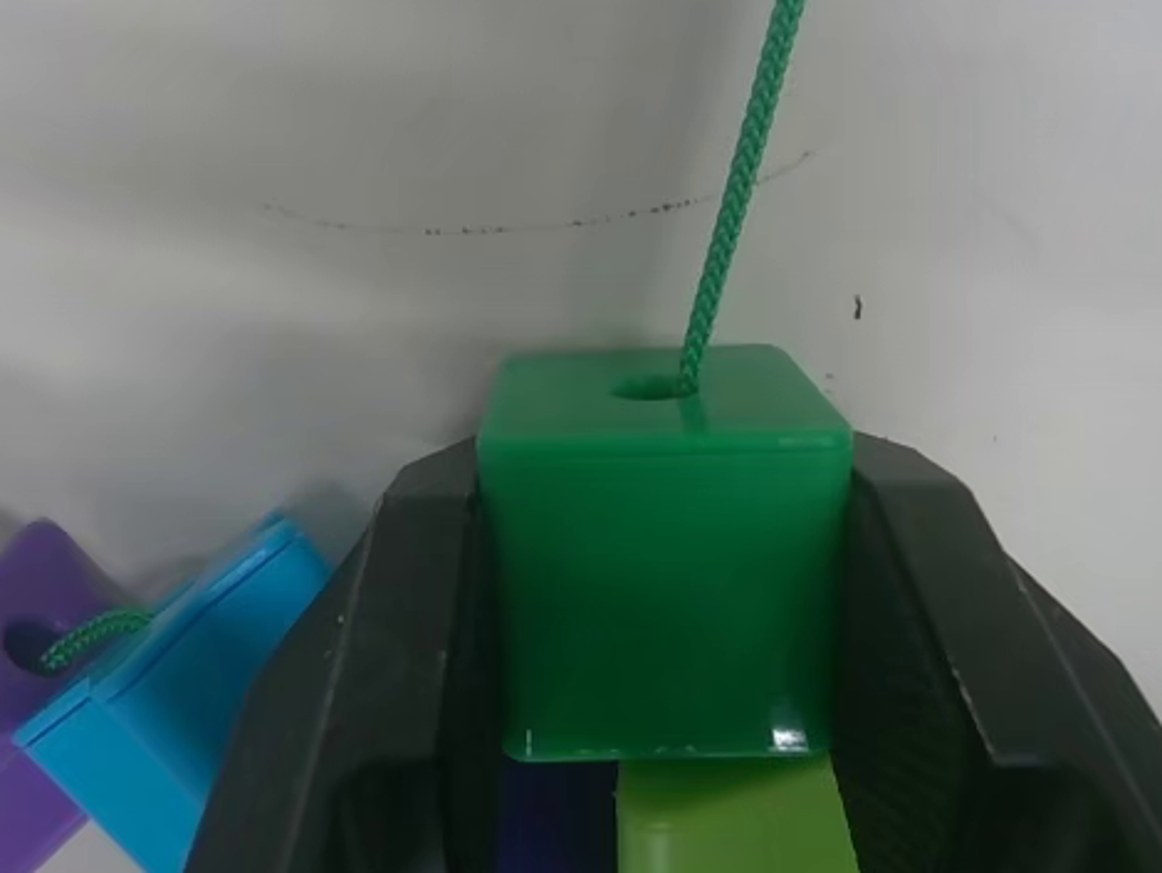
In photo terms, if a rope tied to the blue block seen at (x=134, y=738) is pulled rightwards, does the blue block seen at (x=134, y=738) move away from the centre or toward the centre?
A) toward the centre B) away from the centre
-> A
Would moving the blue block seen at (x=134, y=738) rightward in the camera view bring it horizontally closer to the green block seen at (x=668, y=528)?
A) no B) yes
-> B
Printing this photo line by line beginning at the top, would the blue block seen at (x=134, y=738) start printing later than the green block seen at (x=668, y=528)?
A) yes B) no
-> A
